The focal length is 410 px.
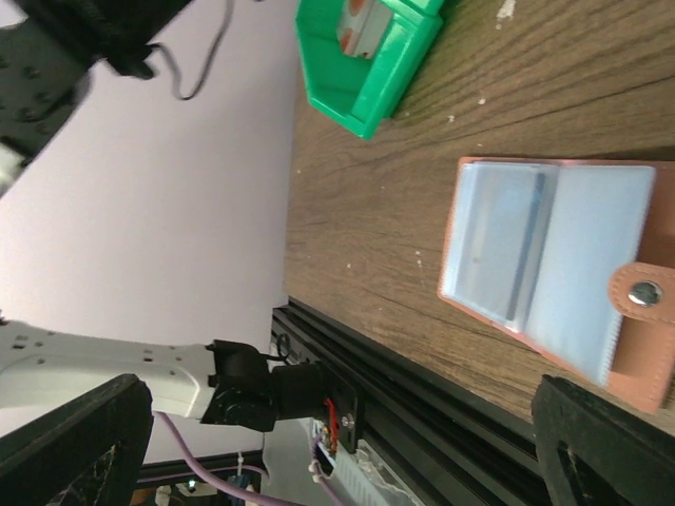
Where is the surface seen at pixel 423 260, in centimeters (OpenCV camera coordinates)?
(7.3, 0.7, 34.0)

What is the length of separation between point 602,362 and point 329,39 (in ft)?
1.33

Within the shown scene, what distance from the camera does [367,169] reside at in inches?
17.44

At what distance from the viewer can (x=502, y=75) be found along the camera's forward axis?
0.27m

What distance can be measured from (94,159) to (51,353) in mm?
417

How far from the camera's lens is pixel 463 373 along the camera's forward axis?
0.942 feet

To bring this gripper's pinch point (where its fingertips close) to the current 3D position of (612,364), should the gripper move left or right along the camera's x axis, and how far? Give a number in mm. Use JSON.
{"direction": "right", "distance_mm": 122}

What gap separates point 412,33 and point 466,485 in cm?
32.6

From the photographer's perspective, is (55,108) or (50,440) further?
(55,108)

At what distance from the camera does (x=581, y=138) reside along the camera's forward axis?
0.21 meters

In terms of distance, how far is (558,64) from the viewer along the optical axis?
22.8 cm

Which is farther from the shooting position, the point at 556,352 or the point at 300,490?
the point at 300,490

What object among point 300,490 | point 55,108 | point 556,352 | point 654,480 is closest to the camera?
point 654,480

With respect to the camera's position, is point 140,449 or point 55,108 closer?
point 140,449

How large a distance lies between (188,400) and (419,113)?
34.7cm

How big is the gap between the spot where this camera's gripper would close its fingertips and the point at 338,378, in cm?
37.6

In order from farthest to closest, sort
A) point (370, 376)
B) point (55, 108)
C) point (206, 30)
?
point (206, 30)
point (370, 376)
point (55, 108)

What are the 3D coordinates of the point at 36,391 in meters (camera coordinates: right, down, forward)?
(-0.256, 0.119, 0.349)

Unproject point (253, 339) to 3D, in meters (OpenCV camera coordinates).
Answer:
(-0.155, 0.165, 0.780)

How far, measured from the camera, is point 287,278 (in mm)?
711

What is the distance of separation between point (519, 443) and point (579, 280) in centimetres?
11.2

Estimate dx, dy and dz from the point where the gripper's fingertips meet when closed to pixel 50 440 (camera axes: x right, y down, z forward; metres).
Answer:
(-0.047, -0.005, -0.031)

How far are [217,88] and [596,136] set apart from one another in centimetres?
66.9

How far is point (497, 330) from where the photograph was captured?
10.29 inches

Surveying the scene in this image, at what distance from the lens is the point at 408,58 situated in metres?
0.32

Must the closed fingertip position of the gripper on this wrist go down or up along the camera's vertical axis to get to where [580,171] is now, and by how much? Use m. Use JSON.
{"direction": "up", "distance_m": 0.074}

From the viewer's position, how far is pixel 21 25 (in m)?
0.22
